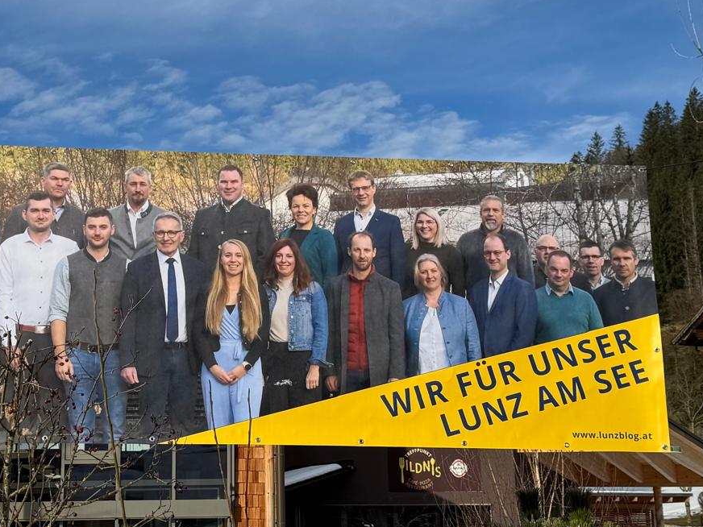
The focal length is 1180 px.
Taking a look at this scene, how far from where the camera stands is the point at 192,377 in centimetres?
1539

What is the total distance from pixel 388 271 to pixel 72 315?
14.3 feet

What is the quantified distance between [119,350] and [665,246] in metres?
66.4

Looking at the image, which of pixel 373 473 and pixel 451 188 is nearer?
pixel 451 188

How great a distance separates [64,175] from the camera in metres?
15.4

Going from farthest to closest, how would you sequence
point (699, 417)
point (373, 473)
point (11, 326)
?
point (699, 417) > point (373, 473) > point (11, 326)

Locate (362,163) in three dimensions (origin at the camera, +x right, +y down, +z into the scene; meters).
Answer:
(0.15, -1.39, 16.43)

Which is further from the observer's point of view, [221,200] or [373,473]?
[373,473]

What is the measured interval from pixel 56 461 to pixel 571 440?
696 centimetres

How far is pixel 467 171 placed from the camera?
16935 millimetres

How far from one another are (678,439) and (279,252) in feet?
38.6

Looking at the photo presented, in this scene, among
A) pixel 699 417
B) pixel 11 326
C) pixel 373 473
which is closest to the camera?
pixel 11 326

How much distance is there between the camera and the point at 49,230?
50.1 feet

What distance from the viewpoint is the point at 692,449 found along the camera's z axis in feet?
79.7

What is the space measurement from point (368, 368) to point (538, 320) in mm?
2572

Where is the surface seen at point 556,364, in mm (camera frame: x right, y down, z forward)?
(2809, 1391, 16591)

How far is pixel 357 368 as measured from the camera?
1586 centimetres

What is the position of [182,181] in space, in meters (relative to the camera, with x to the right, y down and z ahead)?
(-2.29, -1.11, 15.79)

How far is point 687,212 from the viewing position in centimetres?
7836

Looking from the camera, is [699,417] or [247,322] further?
[699,417]

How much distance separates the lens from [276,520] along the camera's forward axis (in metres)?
15.3

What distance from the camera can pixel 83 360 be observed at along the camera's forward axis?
15.1 m

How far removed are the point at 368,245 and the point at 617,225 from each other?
3.79m
